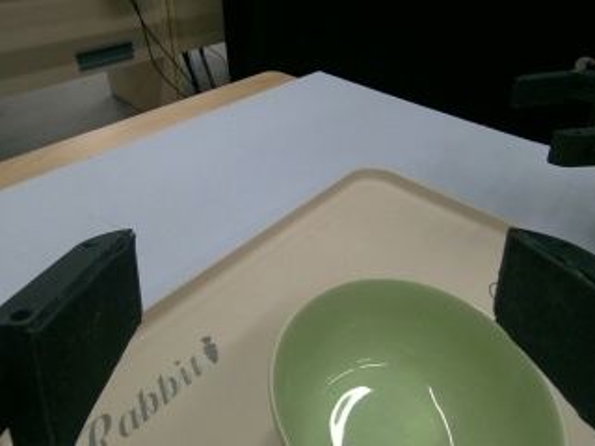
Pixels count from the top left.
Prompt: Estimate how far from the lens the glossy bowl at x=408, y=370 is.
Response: about 0.229m

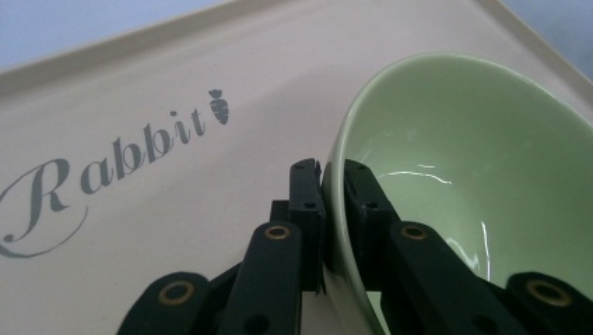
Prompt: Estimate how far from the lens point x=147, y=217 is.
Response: about 0.116m

